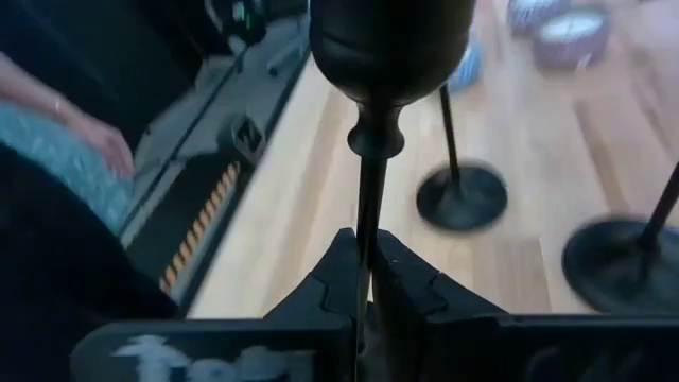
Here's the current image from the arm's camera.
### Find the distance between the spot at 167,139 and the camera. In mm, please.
2483mm

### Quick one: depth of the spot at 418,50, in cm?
7cm

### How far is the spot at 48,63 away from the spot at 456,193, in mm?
2742mm

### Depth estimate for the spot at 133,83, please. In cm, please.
254cm

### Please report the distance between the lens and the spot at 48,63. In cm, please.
211cm

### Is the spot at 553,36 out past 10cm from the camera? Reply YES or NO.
YES

